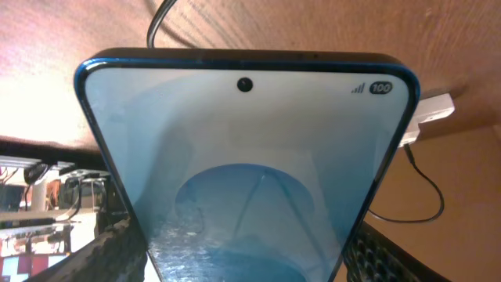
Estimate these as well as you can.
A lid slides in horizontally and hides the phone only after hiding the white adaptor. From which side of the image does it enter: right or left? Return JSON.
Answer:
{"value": "right"}
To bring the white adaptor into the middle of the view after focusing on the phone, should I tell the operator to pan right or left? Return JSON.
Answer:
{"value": "right"}
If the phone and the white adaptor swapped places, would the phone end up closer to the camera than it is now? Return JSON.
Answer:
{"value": "no"}
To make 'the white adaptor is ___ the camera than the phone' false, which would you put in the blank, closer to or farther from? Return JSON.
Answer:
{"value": "closer to"}
